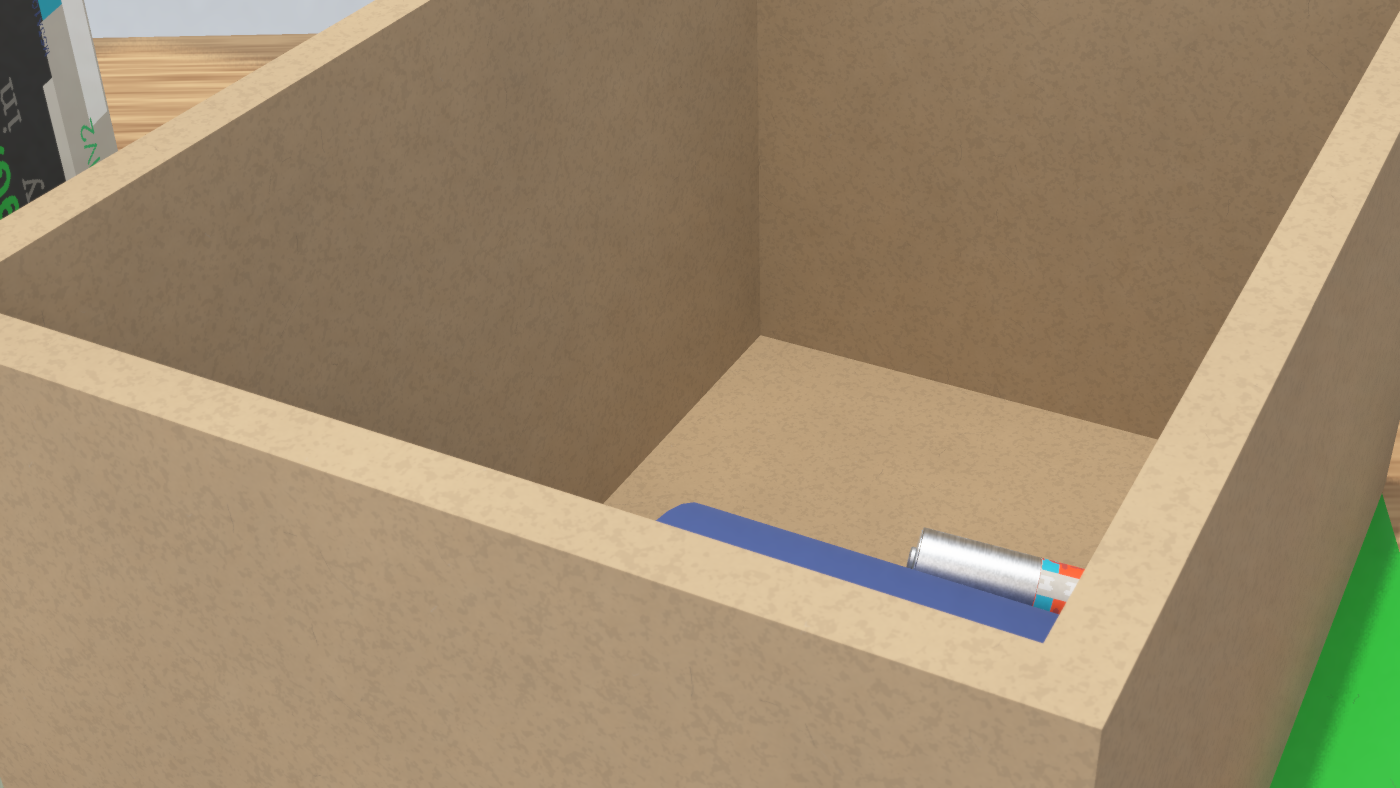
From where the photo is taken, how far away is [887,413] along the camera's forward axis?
54.5 centimetres

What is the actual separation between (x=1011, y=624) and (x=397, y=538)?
0.145 m

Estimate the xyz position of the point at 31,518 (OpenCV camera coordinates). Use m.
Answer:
(-0.105, 0.019, 0.289)

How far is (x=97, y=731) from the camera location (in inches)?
12.37

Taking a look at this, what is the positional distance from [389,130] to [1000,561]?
0.156 m

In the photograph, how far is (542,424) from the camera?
0.470 metres

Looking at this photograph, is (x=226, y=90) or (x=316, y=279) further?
(x=316, y=279)

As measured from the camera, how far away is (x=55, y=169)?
37.1 centimetres

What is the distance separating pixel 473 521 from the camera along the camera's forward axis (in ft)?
0.778

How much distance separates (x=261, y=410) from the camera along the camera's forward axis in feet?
0.850

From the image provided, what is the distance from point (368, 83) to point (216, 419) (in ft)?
0.428

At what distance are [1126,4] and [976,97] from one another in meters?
0.051

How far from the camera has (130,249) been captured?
322mm

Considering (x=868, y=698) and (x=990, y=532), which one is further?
(x=990, y=532)

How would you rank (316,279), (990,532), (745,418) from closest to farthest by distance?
(316,279) → (990,532) → (745,418)

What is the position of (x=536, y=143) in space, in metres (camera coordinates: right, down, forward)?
(-0.038, -0.059, 0.433)

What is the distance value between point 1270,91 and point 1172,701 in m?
0.257

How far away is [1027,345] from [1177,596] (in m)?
0.313

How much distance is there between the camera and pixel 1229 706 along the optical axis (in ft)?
1.014

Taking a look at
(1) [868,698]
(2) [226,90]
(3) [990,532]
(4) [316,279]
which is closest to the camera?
(1) [868,698]

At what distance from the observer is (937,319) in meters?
0.547

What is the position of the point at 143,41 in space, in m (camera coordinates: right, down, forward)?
(-0.240, -0.152, 0.798)

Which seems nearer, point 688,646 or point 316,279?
point 688,646
